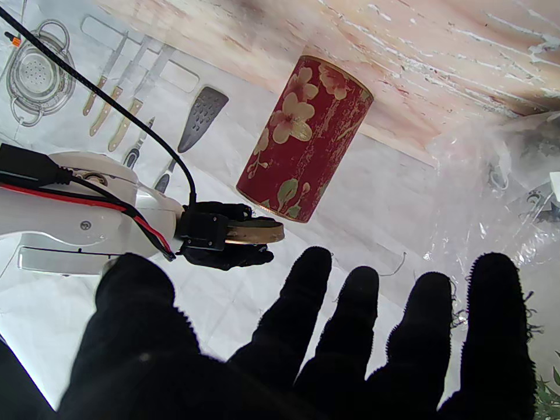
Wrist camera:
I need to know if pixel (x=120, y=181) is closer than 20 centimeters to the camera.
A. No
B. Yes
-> A. No
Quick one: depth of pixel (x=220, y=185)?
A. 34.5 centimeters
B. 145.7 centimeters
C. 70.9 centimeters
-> C. 70.9 centimeters
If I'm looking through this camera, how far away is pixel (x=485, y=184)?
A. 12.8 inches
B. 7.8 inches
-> B. 7.8 inches
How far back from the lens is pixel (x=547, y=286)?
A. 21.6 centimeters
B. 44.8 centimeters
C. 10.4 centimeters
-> B. 44.8 centimeters
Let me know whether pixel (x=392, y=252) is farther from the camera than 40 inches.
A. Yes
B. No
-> B. No
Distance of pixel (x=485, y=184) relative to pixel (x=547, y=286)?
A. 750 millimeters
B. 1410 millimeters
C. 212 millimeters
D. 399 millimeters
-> D. 399 millimeters
